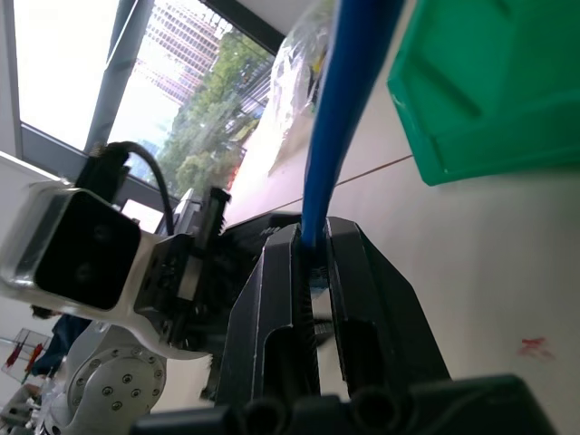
Q1. How far away from the viewer does the point at [275, 137] sit, in m? Leave out the unit.
A1. 0.584

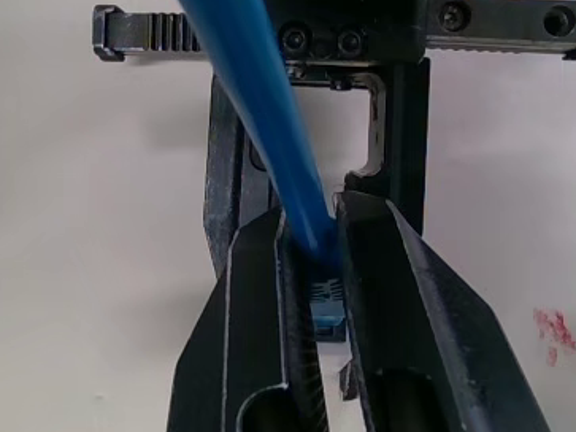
Q2. How far away from the viewer does the point at [108, 245] sit, in m? Leave out the unit.
A2. 0.147

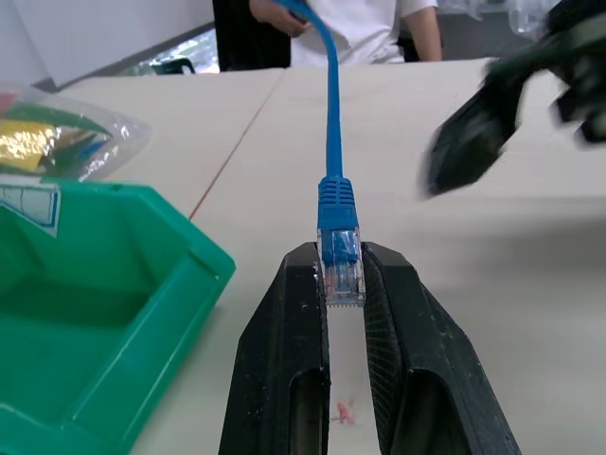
Q3. How far away from the viewer does the white shirt near [379, 28] sit, in m? Leave out the unit.
A3. 0.919

